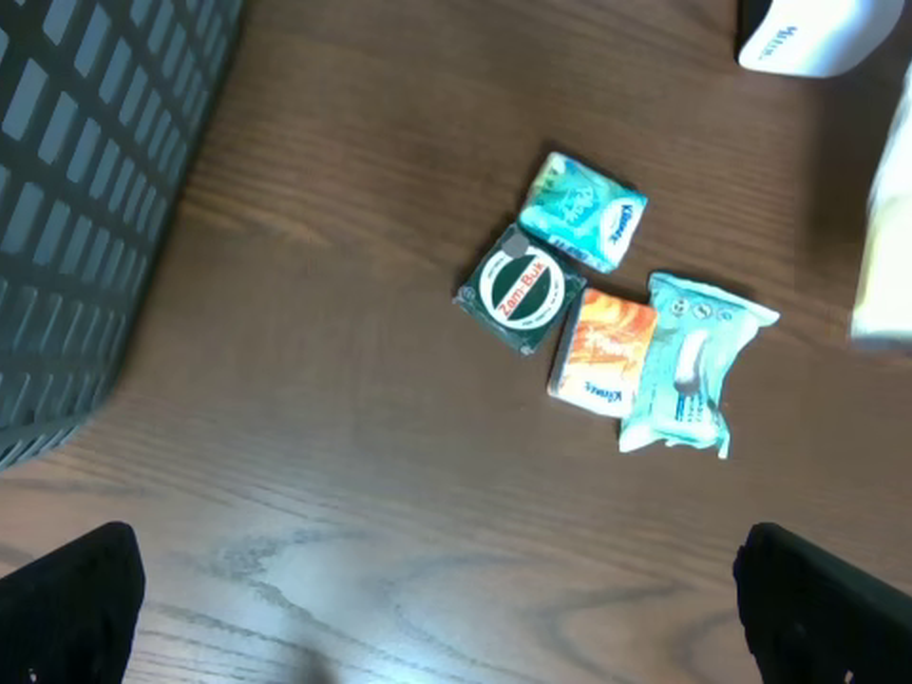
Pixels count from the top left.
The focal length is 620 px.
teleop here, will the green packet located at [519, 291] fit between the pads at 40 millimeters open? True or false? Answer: False
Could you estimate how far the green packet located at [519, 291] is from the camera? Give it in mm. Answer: 402 millimeters
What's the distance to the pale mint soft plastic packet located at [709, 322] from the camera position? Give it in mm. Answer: 401 millimeters
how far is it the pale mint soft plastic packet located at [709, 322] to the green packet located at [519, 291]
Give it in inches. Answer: 4.9 inches
